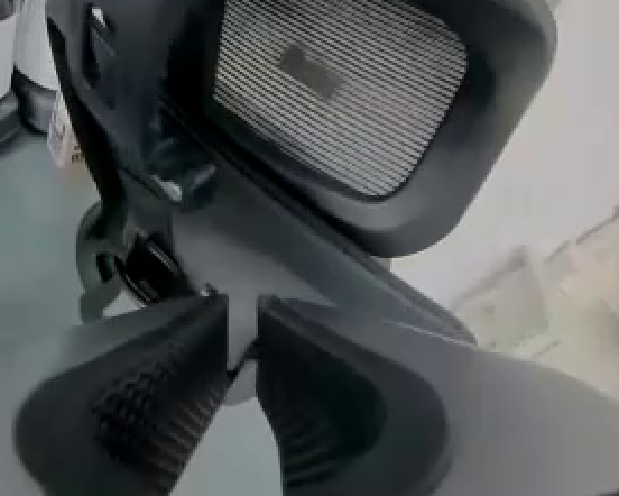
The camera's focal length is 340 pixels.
Prompt: How big is the depth gap between pixel column 485, row 277 and pixel column 537, row 113, in centimeters? Roughly is fine. Return JSON.
Response: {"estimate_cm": 49}

Prompt: what is distance of pixel column 19, row 180 to the camera
[centimeters] Roughly is fine. Return JSON.
Response: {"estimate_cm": 93}

Prompt: Tell me the distance from the viewpoint to pixel column 32, row 212. [centimeters] Roughly is fine. Return JSON.
Response: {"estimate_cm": 93}

Prompt: Quick one: depth of pixel column 32, row 147, in centimeters? Roughly is fine. Return JSON.
Response: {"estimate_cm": 102}

Prompt: Is pixel column 37, row 225 at less than 40 cm from the camera? Return JSON.
Response: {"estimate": false}

Prompt: What is the depth value of pixel column 7, row 7, in centimeters? Roughly is fine. Return JSON.
Response: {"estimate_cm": 60}

